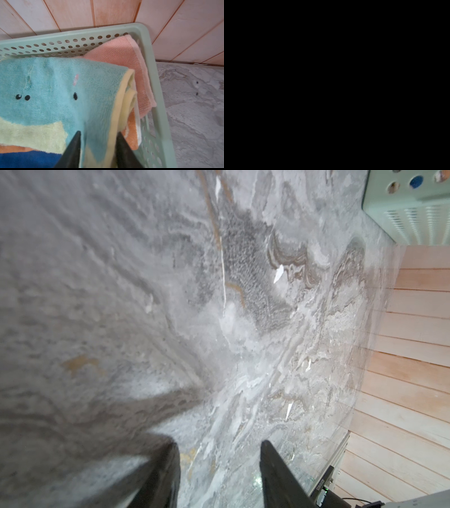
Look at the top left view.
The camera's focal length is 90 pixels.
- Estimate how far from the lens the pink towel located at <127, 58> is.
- 14.2 cm
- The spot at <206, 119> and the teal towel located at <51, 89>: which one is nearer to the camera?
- the teal towel located at <51, 89>
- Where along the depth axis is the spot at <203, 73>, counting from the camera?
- 23.4 cm
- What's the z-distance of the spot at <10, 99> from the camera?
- 13.4 cm
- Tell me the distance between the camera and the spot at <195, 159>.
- 20.1 cm
